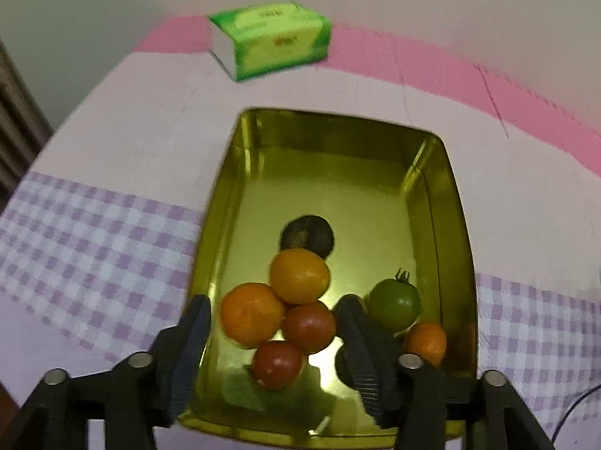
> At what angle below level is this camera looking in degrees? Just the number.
61
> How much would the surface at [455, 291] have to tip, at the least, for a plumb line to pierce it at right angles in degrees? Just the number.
90
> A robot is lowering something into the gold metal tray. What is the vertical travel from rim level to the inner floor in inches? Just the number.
1.7
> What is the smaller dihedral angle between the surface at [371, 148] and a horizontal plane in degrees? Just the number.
87
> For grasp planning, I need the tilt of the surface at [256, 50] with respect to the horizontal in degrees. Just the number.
90
